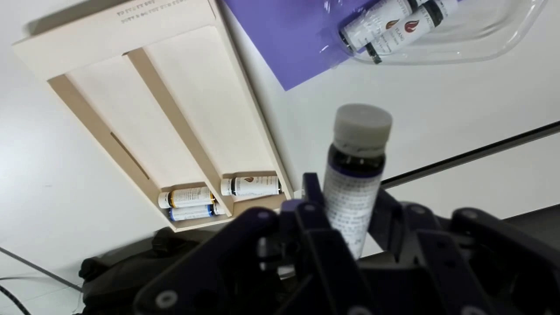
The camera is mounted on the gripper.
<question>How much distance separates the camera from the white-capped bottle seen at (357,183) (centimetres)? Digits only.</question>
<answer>13.1</answer>
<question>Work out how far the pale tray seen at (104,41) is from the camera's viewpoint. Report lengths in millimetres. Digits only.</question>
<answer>271</answer>
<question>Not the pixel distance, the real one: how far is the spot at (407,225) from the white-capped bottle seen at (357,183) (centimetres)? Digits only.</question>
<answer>2.4</answer>
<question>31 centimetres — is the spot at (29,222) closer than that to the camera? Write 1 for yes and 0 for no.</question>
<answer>0</answer>
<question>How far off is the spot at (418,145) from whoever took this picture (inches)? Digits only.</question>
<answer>15.8</answer>
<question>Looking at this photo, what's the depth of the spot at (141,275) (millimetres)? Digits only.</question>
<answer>465</answer>
